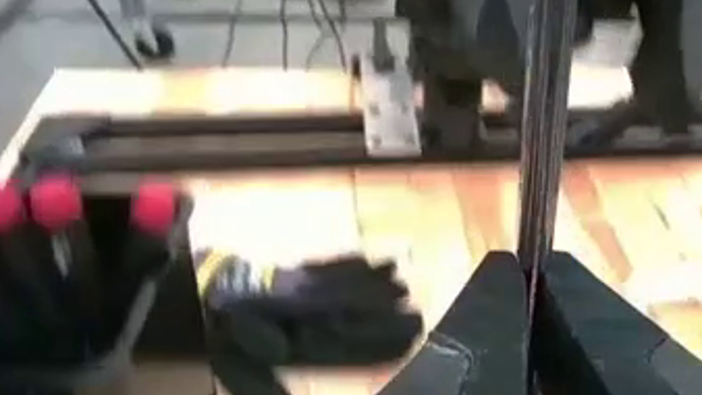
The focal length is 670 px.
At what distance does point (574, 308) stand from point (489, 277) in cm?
1.5

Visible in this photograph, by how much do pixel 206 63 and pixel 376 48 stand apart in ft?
5.546

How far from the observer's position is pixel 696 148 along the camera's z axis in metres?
0.637

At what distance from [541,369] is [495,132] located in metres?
0.581

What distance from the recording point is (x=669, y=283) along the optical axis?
1.651 feet

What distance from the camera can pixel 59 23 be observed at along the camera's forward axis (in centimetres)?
259.9

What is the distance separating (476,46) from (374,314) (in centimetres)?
33.8

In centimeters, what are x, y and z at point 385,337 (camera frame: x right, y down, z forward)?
(2.5, 9.4, 46.3)

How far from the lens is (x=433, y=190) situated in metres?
0.613

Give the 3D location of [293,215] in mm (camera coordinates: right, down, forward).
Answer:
(-46, 14, 594)

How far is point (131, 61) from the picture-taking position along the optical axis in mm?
2380

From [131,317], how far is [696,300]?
42.2 centimetres

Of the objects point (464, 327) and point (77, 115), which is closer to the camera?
point (464, 327)

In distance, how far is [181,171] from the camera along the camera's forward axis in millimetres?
642

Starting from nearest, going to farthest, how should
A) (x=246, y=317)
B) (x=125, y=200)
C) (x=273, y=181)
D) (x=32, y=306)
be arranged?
(x=32, y=306)
(x=125, y=200)
(x=246, y=317)
(x=273, y=181)

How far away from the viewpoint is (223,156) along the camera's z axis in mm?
638

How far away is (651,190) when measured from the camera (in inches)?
23.68

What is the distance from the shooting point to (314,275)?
49.7 centimetres

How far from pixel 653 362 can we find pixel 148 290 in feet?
0.715

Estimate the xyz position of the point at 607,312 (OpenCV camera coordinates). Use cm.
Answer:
(3.0, 1.4, 7.6)

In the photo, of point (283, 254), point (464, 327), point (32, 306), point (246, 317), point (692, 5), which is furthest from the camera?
point (283, 254)

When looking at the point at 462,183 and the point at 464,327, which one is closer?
the point at 464,327
